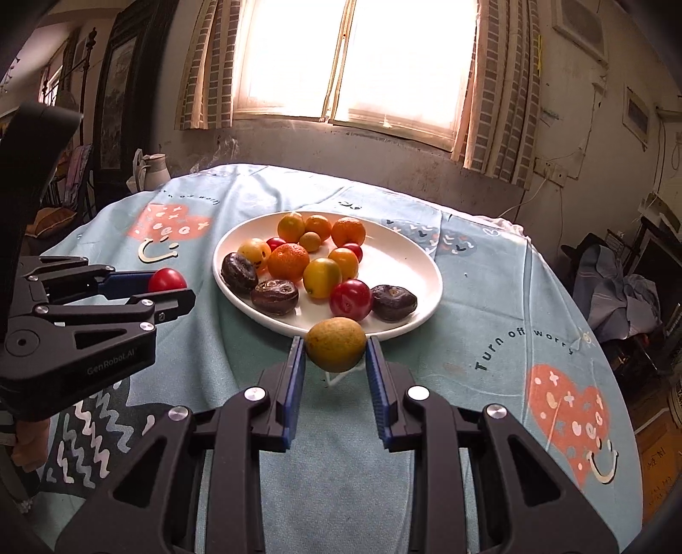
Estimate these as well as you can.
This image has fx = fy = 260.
<question>is the yellow-brown fruit at column 336, row 344 further away than 190 mm from cam
Reply YES or NO.</question>
<answer>NO</answer>
<question>Estimate how far from the lens the spot at pixel column 388, row 123 is. [mm] Number only.</question>
<answer>929</answer>
<question>I need to know: is the red fruit at column 167, row 280 nearer the camera than the spot at pixel column 304, row 362 is? Reply YES or NO.</question>
<answer>NO</answer>
<question>between the white jug at column 154, row 171 and the spot at pixel column 382, row 301 which is further from camera</question>
<answer>white jug at column 154, row 171</answer>
<question>What's the distance to the spot at pixel column 247, row 217 from the camera position? [mm] Number only.</question>
<answer>388</answer>
<question>Measured from the camera, is the spot at pixel column 416, row 261 farther than the spot at pixel column 146, row 456? Reply YES or NO.</question>
<answer>YES</answer>
<question>Estimate the distance that separates the yellow-brown fruit at column 336, row 344 and the red fruit at column 167, row 280. [mm] Number only.</question>
<answer>122</answer>
<question>dist the white jug at column 154, row 171 to the spot at pixel column 416, row 261? [mm] Number only.</question>
<answer>1028</answer>
